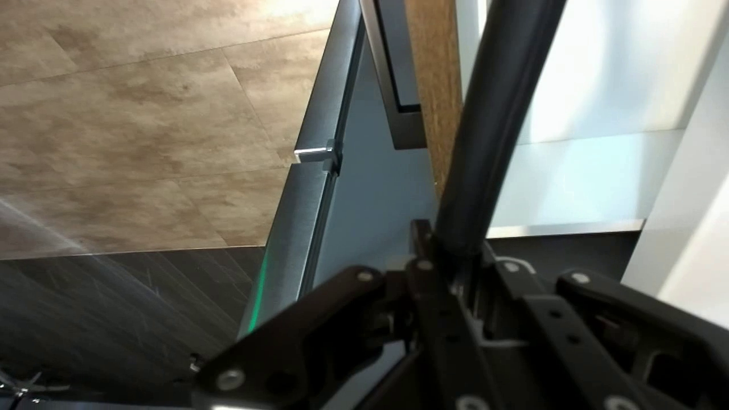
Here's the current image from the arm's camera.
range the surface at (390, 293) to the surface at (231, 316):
261.3 centimetres
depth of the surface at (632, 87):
29.3 centimetres
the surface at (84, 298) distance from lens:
255.3 centimetres
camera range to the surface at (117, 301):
252.9 centimetres
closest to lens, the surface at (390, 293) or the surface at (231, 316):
The surface at (390, 293)
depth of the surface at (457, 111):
19.9 centimetres
